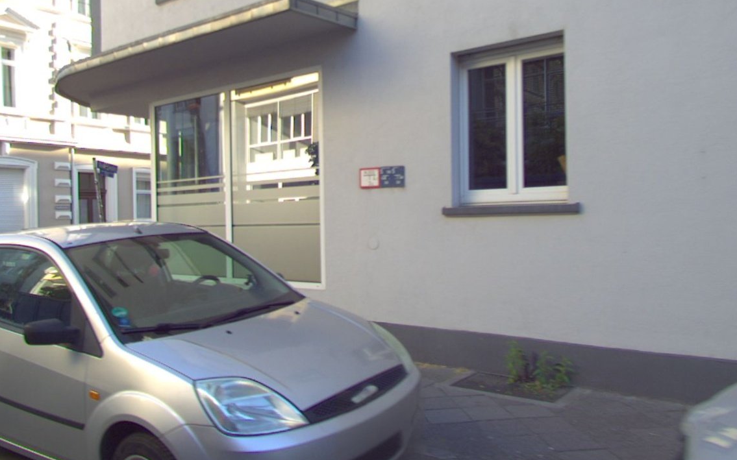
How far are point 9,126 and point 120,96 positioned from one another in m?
13.5

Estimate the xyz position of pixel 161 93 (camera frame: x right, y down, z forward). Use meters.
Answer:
(-2.79, -1.80, 8.59)

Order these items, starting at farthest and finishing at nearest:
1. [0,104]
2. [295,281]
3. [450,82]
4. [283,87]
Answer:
[0,104], [283,87], [450,82], [295,281]

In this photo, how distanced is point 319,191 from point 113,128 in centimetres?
1859

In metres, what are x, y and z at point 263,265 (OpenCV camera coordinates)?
(-0.69, 0.22, 4.29)

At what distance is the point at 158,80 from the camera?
8.63 metres

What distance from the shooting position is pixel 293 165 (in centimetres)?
748

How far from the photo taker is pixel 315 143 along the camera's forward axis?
717cm

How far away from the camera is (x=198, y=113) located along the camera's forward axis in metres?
9.47

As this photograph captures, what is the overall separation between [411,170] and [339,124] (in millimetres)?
1016

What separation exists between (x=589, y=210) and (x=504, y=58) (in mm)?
1622

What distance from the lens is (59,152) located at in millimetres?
21420

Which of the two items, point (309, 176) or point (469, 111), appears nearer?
point (469, 111)

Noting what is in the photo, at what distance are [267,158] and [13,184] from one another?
644 inches

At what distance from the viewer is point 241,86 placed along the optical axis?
7675 mm

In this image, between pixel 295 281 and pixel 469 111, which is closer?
pixel 295 281

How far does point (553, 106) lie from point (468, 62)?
2.93 metres

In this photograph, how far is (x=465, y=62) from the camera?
6.16 meters

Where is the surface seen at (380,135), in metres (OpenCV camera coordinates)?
(0.12, -0.91, 6.46)

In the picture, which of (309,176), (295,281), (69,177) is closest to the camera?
(295,281)

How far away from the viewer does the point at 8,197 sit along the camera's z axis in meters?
20.3

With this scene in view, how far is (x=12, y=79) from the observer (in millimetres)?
20721

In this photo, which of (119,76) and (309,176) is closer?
(309,176)
